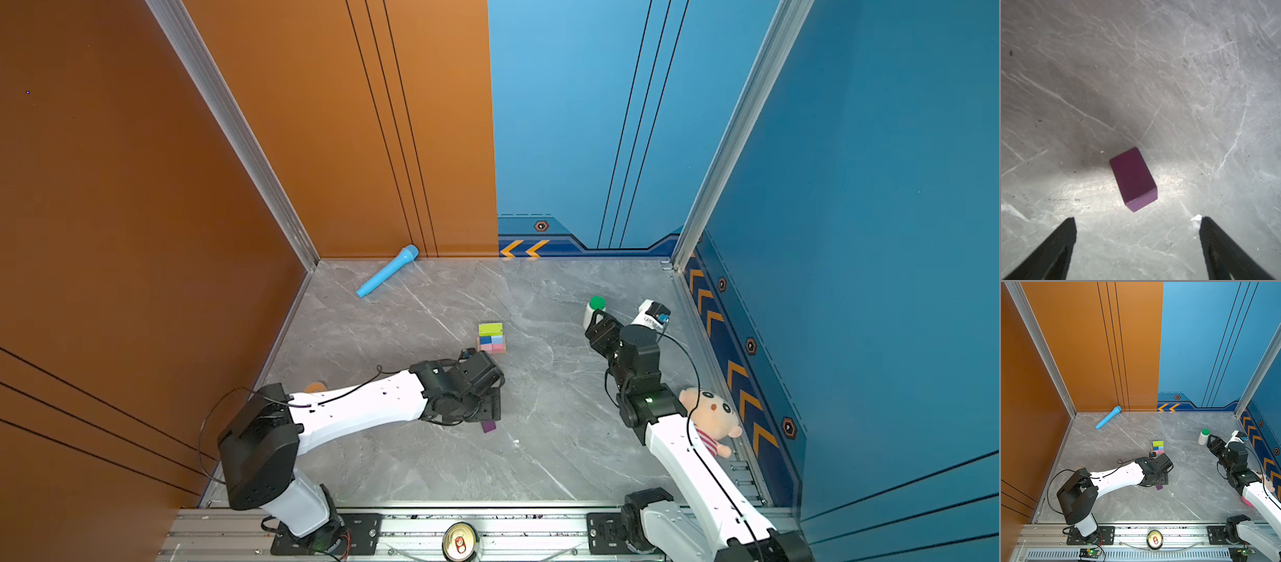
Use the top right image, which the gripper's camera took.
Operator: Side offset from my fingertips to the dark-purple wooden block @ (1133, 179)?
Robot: 0.3 centimeters to the left.
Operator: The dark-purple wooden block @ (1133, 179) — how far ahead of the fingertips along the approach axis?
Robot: 4.5 centimeters.
